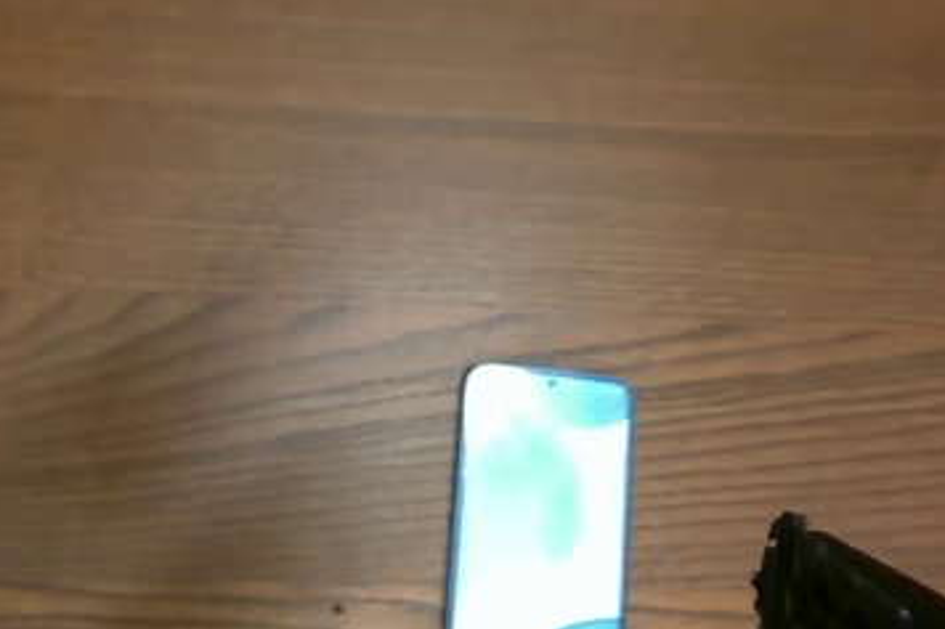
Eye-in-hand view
| the phone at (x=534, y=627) forward separation from the gripper tips along the tool axis (m) | 0.183 |
| fingertip aim correction toward the phone (m; count right and up as positive) | [0.071, -0.221] |
